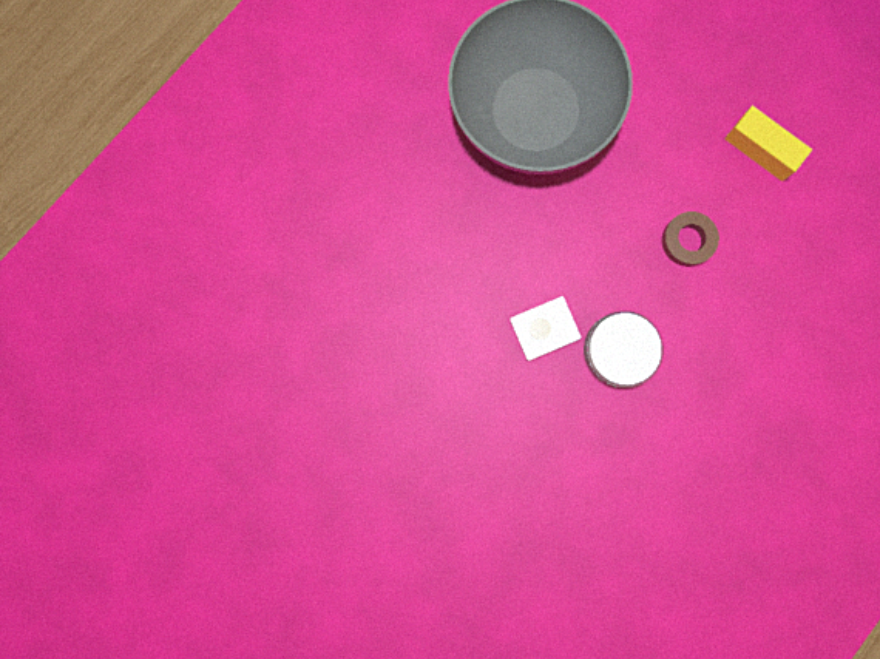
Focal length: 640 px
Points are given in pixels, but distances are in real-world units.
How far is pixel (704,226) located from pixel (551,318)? around 206 millimeters
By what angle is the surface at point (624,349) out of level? around 0°
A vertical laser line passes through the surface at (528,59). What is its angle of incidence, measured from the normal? around 40°
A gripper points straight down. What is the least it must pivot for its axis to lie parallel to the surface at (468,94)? around 36°
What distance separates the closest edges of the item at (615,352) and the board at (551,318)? around 5 millimeters
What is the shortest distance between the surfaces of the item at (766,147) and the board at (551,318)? around 275 millimeters
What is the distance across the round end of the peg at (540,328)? around 26 millimeters
